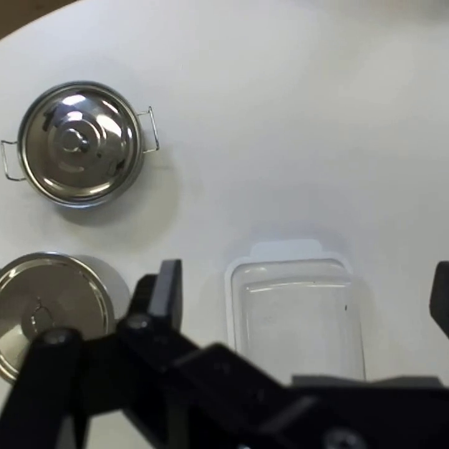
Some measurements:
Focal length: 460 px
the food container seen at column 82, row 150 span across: 10.5 cm
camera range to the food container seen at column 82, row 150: 37.1 cm
